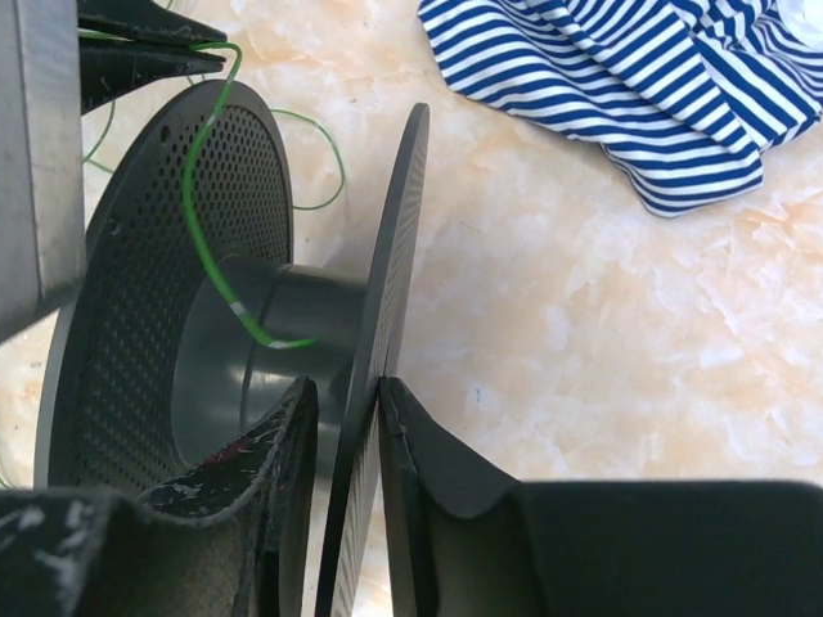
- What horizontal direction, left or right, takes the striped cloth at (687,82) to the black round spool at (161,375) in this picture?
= left
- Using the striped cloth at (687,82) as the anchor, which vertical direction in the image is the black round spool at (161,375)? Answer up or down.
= down
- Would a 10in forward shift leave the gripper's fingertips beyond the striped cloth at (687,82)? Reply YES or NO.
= YES
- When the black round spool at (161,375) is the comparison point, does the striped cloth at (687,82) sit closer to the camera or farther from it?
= farther
